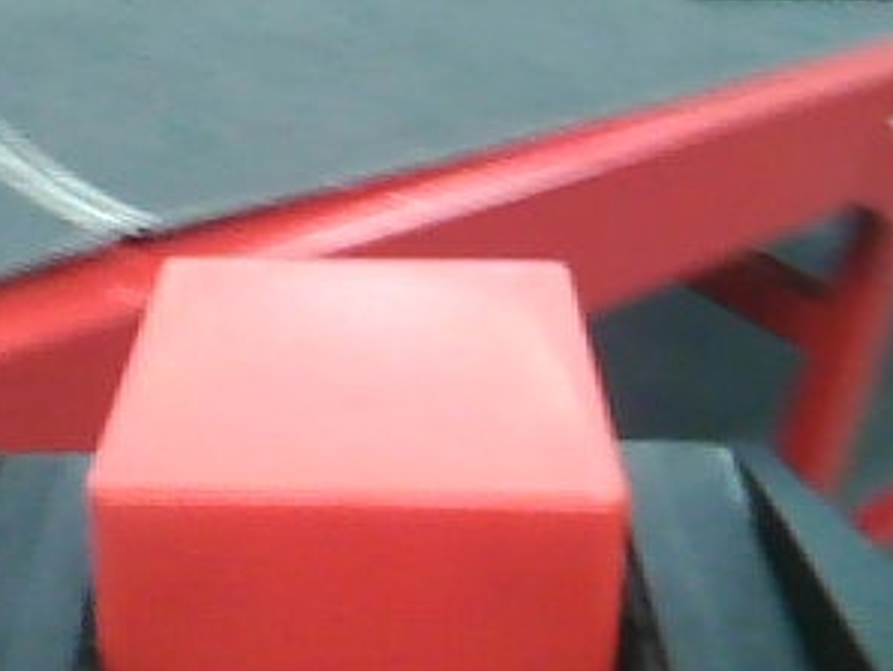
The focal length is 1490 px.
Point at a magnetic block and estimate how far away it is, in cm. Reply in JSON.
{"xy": [359, 494], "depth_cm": 9.4}
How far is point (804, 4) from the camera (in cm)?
100.0
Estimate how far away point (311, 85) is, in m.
0.799
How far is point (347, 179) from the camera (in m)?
0.705
